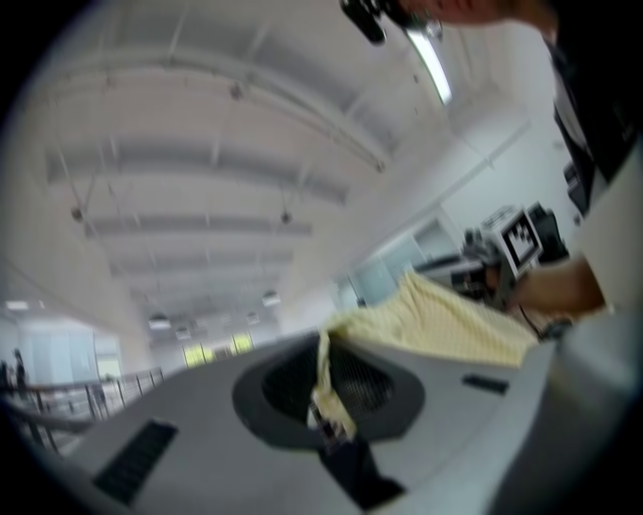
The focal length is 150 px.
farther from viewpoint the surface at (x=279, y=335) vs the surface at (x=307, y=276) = The surface at (x=279, y=335).
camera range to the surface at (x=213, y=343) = 17.1 ft.
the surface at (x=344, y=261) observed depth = 12.7 ft.
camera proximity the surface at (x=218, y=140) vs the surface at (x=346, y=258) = The surface at (x=218, y=140).
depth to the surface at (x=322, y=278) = 14.7 ft.
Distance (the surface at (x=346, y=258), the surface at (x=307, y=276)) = 5.5 ft.
